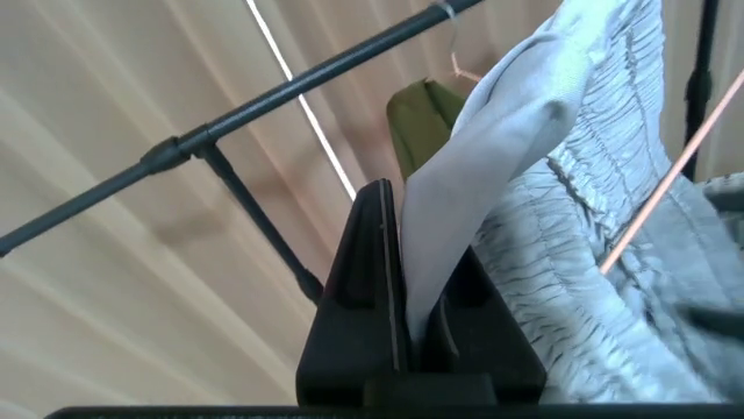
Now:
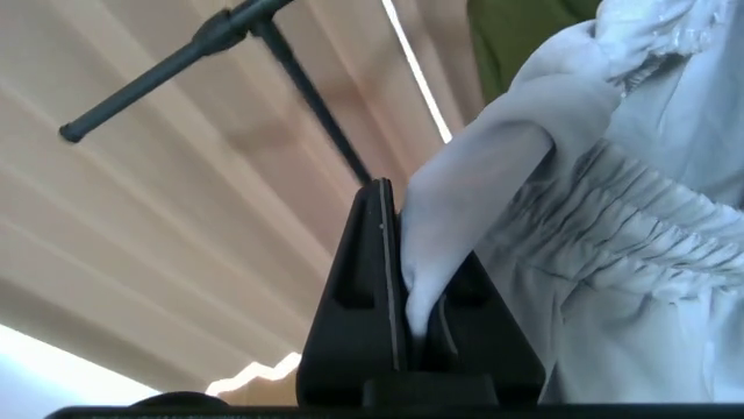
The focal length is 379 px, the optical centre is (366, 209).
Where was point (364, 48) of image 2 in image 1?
[290, 149]
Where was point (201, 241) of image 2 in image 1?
[119, 336]
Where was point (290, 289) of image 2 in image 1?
[216, 376]
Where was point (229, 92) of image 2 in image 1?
[159, 189]
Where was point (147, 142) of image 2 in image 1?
[64, 239]
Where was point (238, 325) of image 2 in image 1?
out of view
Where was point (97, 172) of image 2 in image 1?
out of view
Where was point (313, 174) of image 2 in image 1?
[242, 259]
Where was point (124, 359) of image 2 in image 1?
out of view
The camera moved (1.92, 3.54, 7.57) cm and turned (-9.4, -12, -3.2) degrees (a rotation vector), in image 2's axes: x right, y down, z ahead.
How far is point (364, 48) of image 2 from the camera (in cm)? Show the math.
In image 1: (290, 149)
Lens distortion: small
Without the rotation = (290, 149) rotated by (9.4, 12, 3.2) degrees = (374, 83)
Disparity in y = 83 - 48 = 35 px
Pixels from centre = 83 - 209 = -126 px
Depth = (focal length * move down - pixels from centre * move ahead) / disparity = (379 * 3.54 - (-126) * 7.57) / 35 = (1341.66 - (-953.82)) / 35 = 2295.48 / 35 = 65.6 cm
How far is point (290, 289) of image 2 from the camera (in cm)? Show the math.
In image 1: (216, 376)
Lens distortion: small
Without the rotation = (216, 376) rotated by (9.4, 12, 3.2) degrees = (301, 293)
Disparity in x = 301 - 290 = 11 px
Pixels from centre = 301 - 366 = -65 px
Depth = (focal length * move right - pixels from centre * move ahead) / disparity = (379 * 1.92 - (-65) * 7.57) / 11 = (727.68 - (-492.05)) / 11 = 1219.73 / 11 = 110.9 cm
